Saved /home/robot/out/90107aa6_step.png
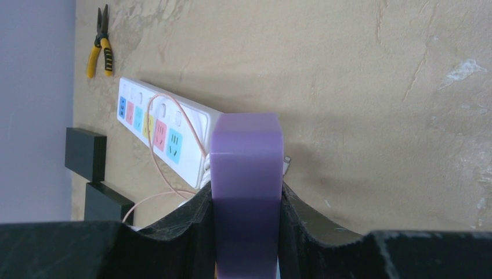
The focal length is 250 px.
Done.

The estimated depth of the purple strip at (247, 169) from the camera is 0.107m.
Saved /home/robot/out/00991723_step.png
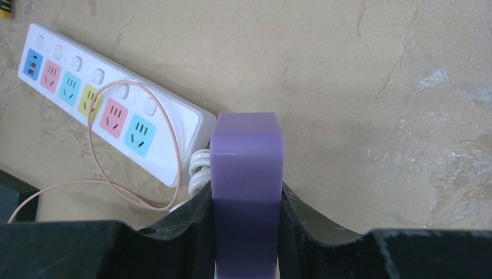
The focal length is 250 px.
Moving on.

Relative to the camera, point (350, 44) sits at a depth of 0.223m.
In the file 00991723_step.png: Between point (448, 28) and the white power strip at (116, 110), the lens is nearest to point (448, 28).
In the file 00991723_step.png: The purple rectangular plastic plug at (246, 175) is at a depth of 0.106m.
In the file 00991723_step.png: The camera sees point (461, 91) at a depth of 0.196m.
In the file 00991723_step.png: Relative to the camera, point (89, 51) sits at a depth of 0.294m.
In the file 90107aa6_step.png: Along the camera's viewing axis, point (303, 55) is 0.274m out.
